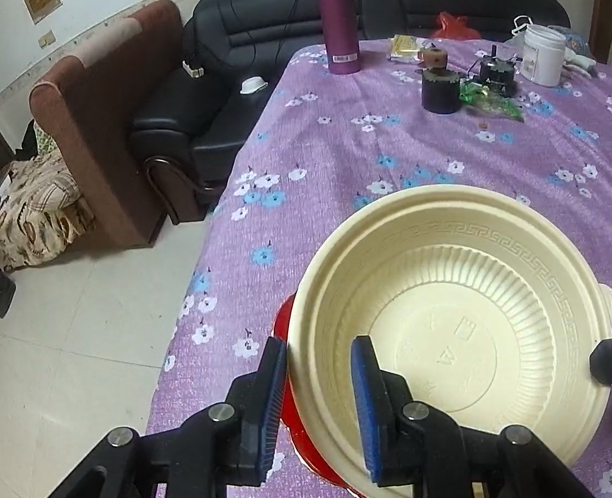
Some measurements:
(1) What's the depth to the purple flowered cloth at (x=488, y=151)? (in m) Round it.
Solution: 0.38 meters.
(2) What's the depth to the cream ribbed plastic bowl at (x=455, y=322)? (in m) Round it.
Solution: 0.16 meters.
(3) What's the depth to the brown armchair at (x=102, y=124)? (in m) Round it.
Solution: 1.08 meters.
